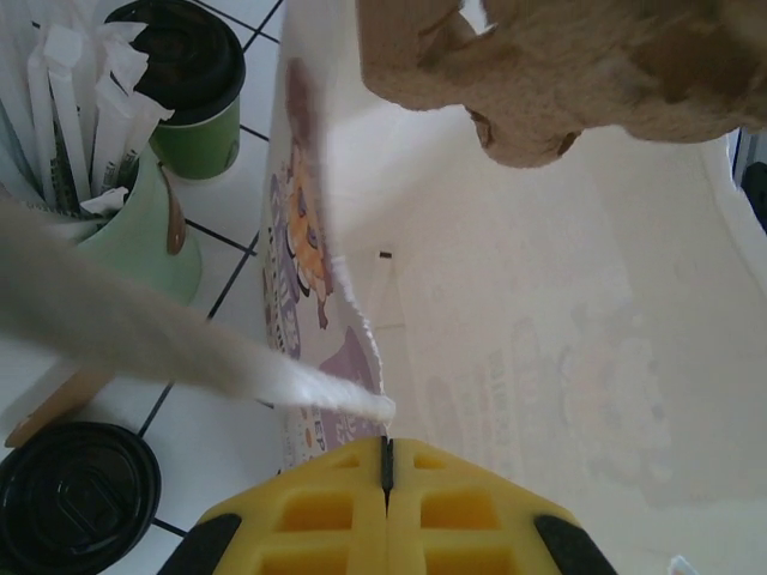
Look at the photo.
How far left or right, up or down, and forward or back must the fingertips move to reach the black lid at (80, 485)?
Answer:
Left by 192 millimetres / down by 170 millimetres / forward by 141 millimetres
